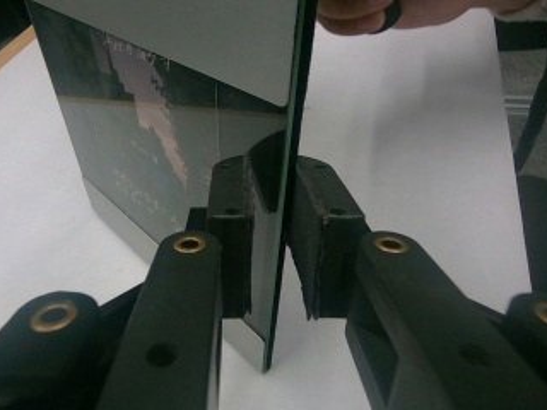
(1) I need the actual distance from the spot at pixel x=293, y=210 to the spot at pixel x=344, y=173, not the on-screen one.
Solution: 14.1 cm.
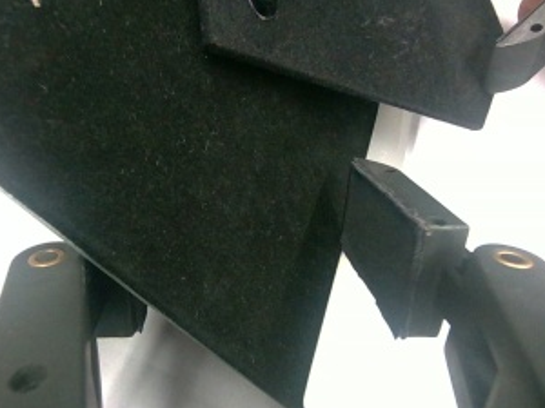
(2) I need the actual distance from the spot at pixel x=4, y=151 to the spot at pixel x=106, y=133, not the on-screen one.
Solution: 1.7 cm.
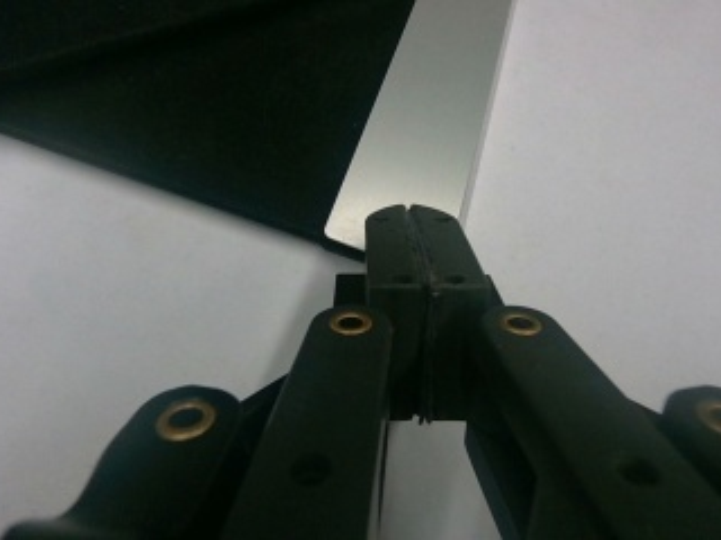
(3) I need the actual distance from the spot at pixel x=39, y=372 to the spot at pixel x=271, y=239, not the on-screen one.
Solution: 5.1 cm.
